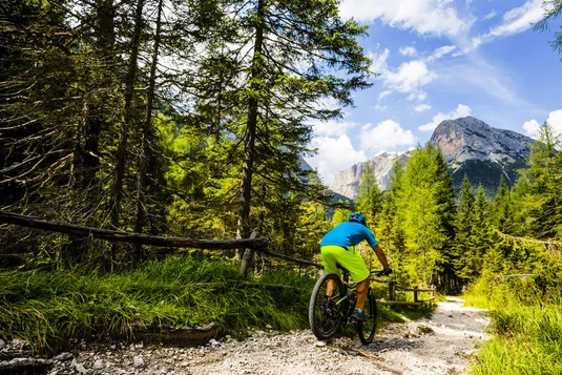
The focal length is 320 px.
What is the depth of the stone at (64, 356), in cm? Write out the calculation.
Edge pixels: (53, 359), (73, 354)
Physical span ~ 21.3 cm
Span in the image = sqrt((73 - 53)**2 + (359 - 354)**2) = 21 px
Distance from the camera = focal length * physical span / span in the image = 320 * 21.3 / 21 = 324.6 cm
